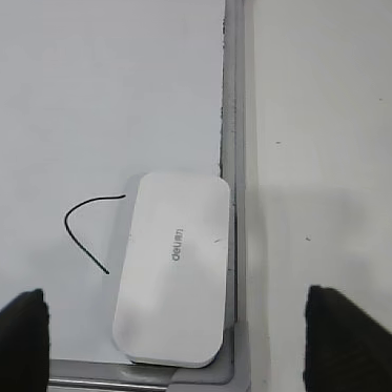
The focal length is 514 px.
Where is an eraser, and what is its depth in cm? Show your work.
Location: (172, 281)
Endpoints: (123, 264), (226, 274)
Apparent size = sqrt((226 - 123)^2 + (274 - 264)^2) = 103 px
Real size: about 6.0 cm
Depth = focal length * real size / apparent size = 514 * 6.0 / 103 = 29.9 cm
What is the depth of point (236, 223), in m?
0.361
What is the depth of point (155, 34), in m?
0.479
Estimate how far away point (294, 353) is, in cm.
31.3
